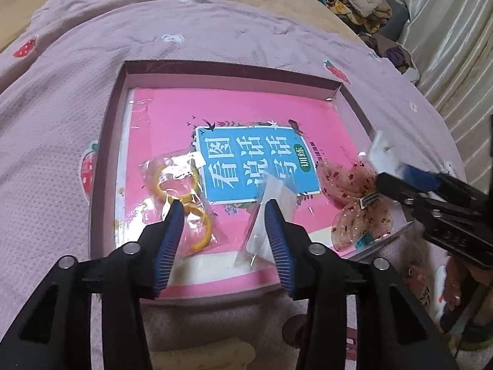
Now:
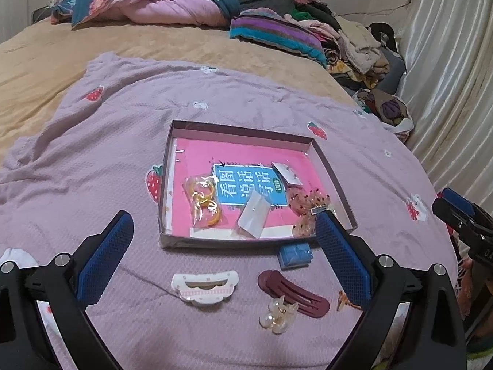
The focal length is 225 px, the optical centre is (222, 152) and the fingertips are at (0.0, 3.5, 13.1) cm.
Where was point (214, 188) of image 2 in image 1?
[197, 177]
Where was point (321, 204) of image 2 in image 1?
[372, 189]
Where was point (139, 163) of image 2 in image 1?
[74, 139]
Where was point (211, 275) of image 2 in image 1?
[205, 357]
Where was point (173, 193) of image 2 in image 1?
[126, 190]
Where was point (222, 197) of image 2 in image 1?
[214, 189]
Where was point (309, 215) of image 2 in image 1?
[358, 210]
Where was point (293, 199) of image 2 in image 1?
[330, 181]
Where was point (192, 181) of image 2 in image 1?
[157, 168]
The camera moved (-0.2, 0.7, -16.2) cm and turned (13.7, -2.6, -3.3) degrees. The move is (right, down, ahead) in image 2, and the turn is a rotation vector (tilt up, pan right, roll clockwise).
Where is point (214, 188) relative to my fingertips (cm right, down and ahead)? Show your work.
Match in image 1: (197, 177)
Lens distortion: small
With the camera's turn undone = (197, 177) rotated by (-13.7, 2.6, 3.3) degrees = (203, 233)
Parallax in y = 233 - 188 = 45 px
Pixels from centre = 233 - 152 = 81 px
Depth = (focal length * move down - pixels from centre * move ahead) / parallax = (225 * 0.7 - 81 * (-16.2)) / 45 = (157.5 - (-1312.2)) / 45 = 1469.7 / 45 = 32.7 cm
Right of the camera = (x - centre x) * depth / focal length = (214 - 222) * 32.7 / 225 = -1.2 cm
Down from the camera = (y - centre y) * depth / focal length = (188 - 152) * 32.7 / 225 = 5.2 cm
Offset = (right, down, depth) - fingertips = (-1.2, 5.2, 32.7) - (0.0, 3.5, 13.1) = (-1.2, 1.7, 19.6) cm
Between the fingers? no
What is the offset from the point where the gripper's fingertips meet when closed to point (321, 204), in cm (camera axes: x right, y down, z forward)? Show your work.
Match in image 1: (372, 189)
Lens distortion: too large to triangulate
Depth ~ 33.4 cm
Right of the camera ~ 16.0 cm
Down from the camera ~ 8.4 cm
Offset = (right, down, depth) - fingertips = (16.0, 8.4, 33.4) - (0.0, 3.5, 13.1) = (16.0, 4.9, 20.3) cm
Between the fingers? no
